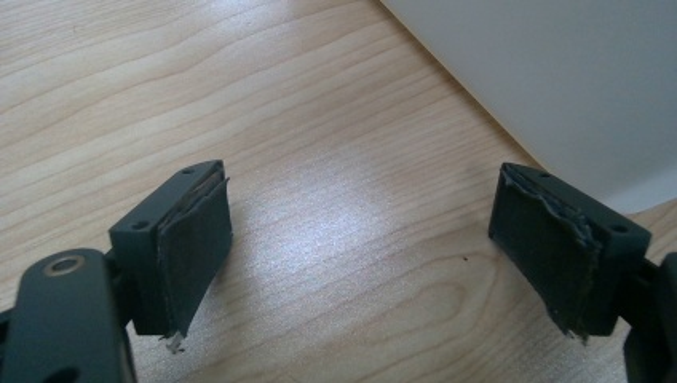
Please tell me the depth of the spot at pixel (441,243) as seen from the camera. (Unit: centimetres) Just the number.
10.2

depth from camera for the spot at pixel (23,246)
(Unit: centimetres) Just the number.
9.8

How far away from the viewer does the spot at pixel (347,157) sit (centimetres)? Just the number.
11.3

How far off is the spot at pixel (253,256) from whoever took this picture (centimetres)? Just the number.
9.9

